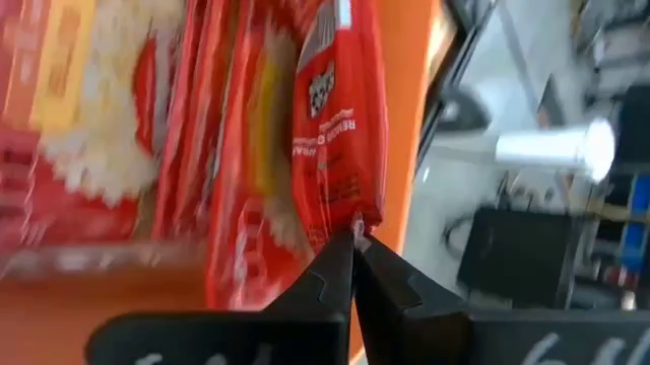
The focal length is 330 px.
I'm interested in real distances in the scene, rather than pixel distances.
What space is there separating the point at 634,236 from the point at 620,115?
6.337 feet

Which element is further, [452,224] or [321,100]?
[452,224]

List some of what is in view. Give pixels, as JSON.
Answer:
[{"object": "top popcorn bag", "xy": [354, 219]}]

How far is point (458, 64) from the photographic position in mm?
402

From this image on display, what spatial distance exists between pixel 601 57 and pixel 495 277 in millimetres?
3240

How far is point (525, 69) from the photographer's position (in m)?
2.588

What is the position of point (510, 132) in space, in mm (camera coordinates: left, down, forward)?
(-1401, -389, 2411)

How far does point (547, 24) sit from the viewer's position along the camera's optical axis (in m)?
2.777

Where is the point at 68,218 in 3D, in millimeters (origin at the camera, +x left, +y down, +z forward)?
(109, 15, 140)

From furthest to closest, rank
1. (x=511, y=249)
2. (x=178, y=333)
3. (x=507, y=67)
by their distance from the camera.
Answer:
(x=507, y=67)
(x=511, y=249)
(x=178, y=333)

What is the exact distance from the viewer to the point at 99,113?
14.2 cm

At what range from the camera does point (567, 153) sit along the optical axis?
6.663 ft

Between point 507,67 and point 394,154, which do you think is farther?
point 507,67

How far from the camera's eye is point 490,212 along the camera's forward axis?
83.57 inches

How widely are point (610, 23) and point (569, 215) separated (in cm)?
302.8

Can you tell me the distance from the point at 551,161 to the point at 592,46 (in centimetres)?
227.6

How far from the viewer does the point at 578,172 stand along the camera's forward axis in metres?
2.061

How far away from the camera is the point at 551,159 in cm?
211.1
